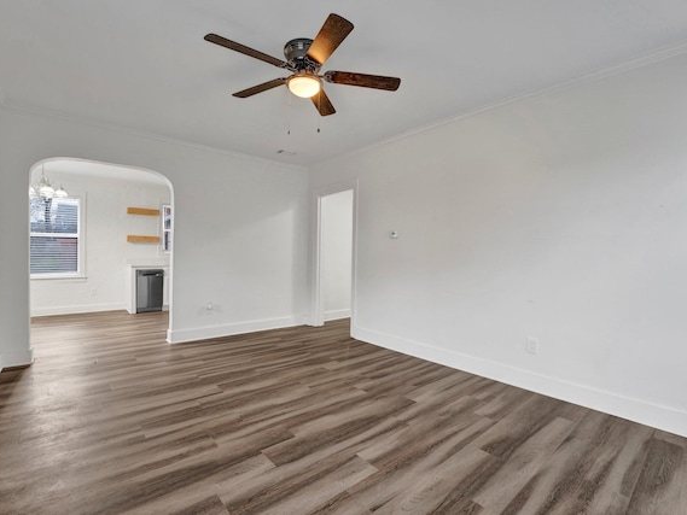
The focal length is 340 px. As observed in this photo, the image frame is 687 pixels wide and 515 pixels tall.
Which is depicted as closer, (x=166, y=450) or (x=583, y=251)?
(x=166, y=450)

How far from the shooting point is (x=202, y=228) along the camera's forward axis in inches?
180

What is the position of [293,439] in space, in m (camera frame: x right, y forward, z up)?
(-0.32, 2.19, -1.16)

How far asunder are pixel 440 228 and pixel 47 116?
424cm

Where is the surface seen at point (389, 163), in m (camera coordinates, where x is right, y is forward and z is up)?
(0.56, 4.28, 1.17)

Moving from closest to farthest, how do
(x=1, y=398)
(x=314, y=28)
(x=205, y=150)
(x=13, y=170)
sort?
(x=314, y=28), (x=1, y=398), (x=13, y=170), (x=205, y=150)

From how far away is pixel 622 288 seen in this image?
2.57m

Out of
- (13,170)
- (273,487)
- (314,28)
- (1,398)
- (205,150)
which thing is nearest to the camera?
(273,487)

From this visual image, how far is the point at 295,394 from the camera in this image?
2.86m

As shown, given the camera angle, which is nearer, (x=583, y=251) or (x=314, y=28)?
(x=314, y=28)

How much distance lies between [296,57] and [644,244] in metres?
2.75

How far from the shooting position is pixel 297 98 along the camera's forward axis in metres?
3.14

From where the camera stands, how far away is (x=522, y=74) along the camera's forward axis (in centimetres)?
271

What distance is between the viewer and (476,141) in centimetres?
341

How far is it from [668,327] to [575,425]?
36.4 inches

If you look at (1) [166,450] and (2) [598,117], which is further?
(2) [598,117]

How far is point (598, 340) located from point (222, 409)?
115 inches

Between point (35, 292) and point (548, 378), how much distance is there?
767cm

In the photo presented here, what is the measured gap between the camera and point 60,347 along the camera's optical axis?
4057 mm

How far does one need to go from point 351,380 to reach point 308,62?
262 cm

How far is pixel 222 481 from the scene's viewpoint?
5.80 feet

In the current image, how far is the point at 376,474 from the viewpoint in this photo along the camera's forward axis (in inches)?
73.2

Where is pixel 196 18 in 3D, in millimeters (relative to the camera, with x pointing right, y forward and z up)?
(-899, 2084, 1456)
